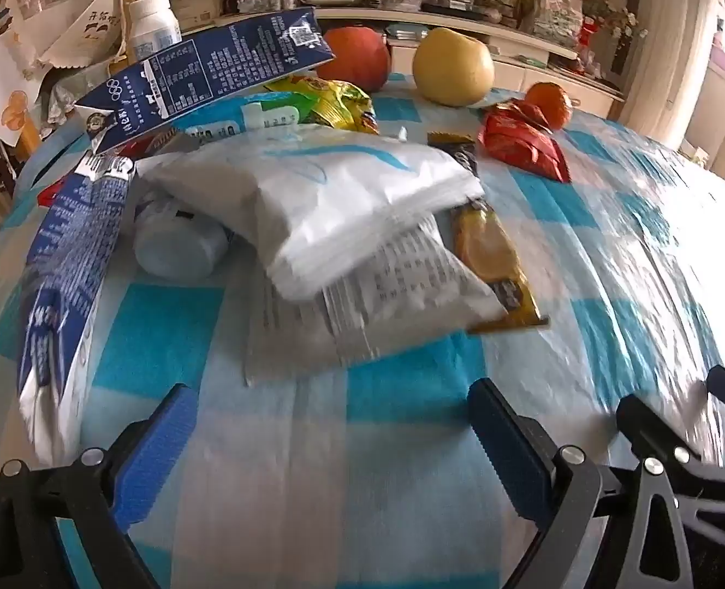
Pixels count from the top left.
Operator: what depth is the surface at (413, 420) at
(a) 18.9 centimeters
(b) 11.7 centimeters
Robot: b
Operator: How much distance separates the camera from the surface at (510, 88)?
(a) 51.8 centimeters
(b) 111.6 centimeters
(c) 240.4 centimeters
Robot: b
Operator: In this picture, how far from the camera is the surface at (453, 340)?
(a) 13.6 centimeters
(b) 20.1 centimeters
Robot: a
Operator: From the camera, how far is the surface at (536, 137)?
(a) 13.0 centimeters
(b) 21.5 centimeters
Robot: b
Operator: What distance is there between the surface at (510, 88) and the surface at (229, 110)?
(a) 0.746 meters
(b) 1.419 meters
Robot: b
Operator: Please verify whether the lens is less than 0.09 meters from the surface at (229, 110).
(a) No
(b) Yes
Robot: a
